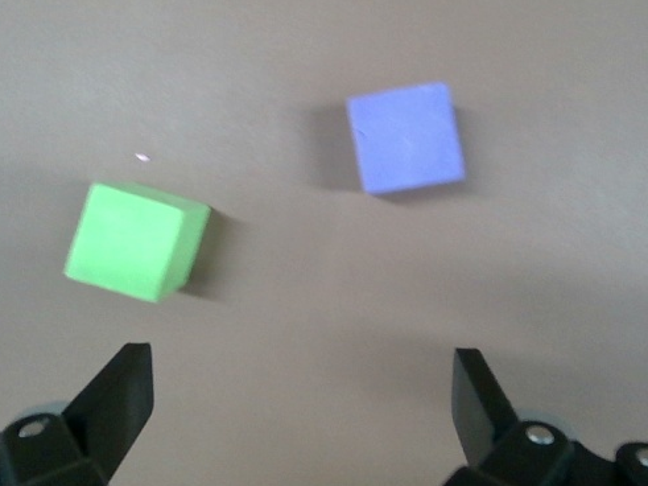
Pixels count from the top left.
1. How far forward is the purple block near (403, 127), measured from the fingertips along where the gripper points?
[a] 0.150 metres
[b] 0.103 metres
a
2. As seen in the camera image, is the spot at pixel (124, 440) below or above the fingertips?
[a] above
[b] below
b
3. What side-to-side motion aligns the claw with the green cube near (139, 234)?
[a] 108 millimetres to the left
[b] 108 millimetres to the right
a
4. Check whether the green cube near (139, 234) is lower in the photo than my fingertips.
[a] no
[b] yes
a
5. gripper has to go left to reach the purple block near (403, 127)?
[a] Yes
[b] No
b
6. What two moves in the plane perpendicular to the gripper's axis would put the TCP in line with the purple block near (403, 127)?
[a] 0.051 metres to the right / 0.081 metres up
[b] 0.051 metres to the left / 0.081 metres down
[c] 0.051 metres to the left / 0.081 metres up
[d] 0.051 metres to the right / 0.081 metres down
a
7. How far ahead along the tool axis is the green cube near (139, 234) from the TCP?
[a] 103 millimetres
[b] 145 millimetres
b
